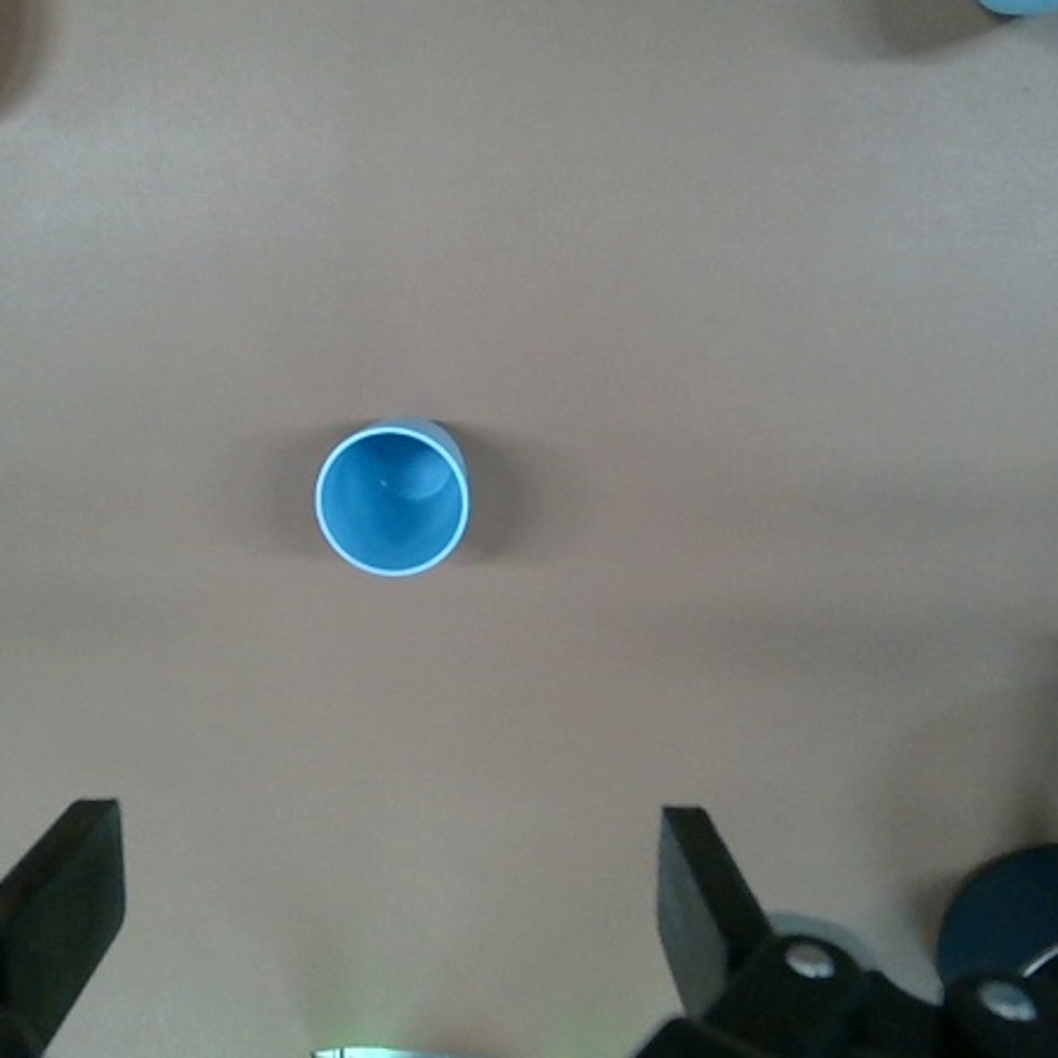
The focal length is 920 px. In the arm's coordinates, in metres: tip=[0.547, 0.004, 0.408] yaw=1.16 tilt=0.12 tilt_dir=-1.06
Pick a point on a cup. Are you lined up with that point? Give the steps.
Cup: at (393, 485)
Where the gripper would land: (483, 452)
Offset right in the picture ≈ -0.055 m
Offset up in the picture ≈ -0.021 m
Picture right, in the arm's axes = (cos(yaw), sin(yaw)) = (cos(1.16), sin(1.16)) = (0.399, 0.917)
Picture up, in the arm's axes = (-sin(yaw), cos(yaw)) = (-0.917, 0.399)
Move = offset right × picture right + offset up × picture up = -0.055 × (0.399, 0.917) + (-0.021) × (-0.917, 0.399) = (-0.003, -0.059) m
New position = tip + move = (0.547, 0.004) + (-0.003, -0.059) = (0.544, -0.055) m
Distance to move = √((-0.003)² + (-0.059)²) = 0.059 m
Lined up (within 0.02 m)? 0.059 ≥ 0.02, so no
